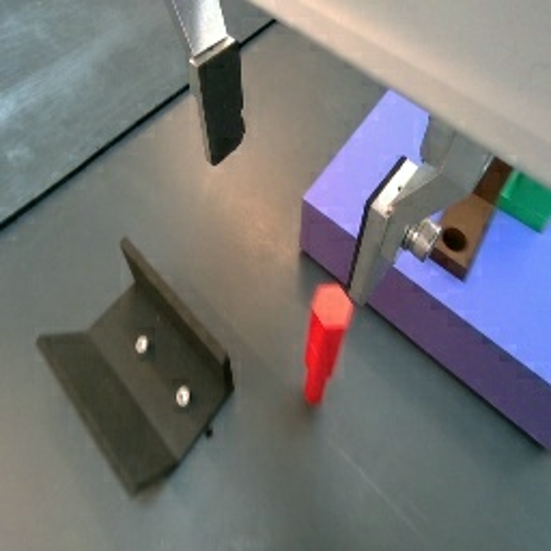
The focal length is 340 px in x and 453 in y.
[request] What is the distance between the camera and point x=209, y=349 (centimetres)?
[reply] 22.9
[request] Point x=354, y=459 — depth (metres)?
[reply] 0.242
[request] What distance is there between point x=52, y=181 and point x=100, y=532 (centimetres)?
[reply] 27.2
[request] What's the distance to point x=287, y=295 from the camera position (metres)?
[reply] 0.303
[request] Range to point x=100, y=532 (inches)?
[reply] 8.7
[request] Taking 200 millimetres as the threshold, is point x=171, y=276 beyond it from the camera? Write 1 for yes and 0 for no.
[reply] 1
